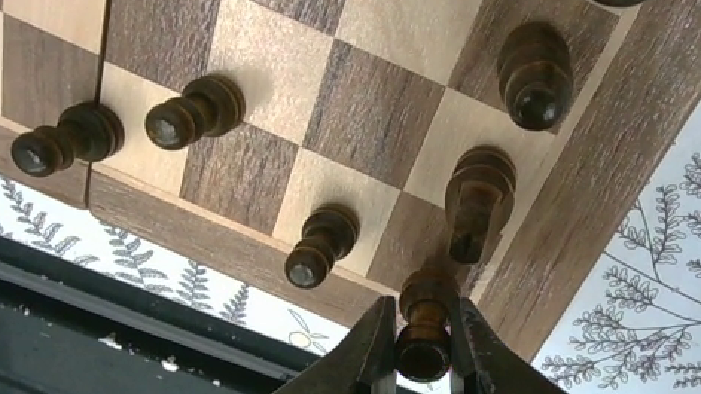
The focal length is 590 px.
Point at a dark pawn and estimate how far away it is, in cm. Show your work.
Position in the image: (88, 133)
Opposite edges: (18, 167), (117, 117)
Apparent size = √((117 - 18)² + (167 - 117)²) = 111 px
Physical size ≈ 2.8 cm
Depth = focal length · physical size / apparent size = 590 · 2.8 / 111 = 14.9 cm
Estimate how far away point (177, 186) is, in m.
0.169
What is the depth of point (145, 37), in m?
0.150
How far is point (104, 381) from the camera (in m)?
0.250
